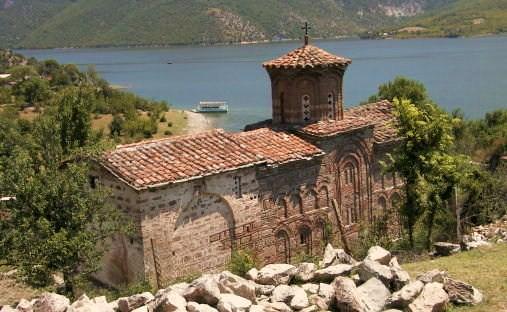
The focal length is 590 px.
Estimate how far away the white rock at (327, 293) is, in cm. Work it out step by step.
Opposite edges: (327, 283), (327, 304)
Real span: about 33.6 cm
Apparent span = 304 - 283 = 21 px
Depth = focal length * real span / apparent span = 590 * 33.6 / 21 = 944.0 cm
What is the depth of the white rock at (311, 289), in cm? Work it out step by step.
Opposite edges: (301, 286), (318, 288)
Real span: about 29.5 cm
Apparent span = sqrt((318 - 301)^2 + (288 - 286)^2) = 17 px
Depth = focal length * real span / apparent span = 590 * 29.5 / 17 = 1023.8 cm
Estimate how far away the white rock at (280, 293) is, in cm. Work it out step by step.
Opposite edges: (271, 293), (292, 293)
Real span: about 33.7 cm
Apparent span = 292 - 271 = 21 px
Depth = focal length * real span / apparent span = 590 * 33.7 / 21 = 946.8 cm
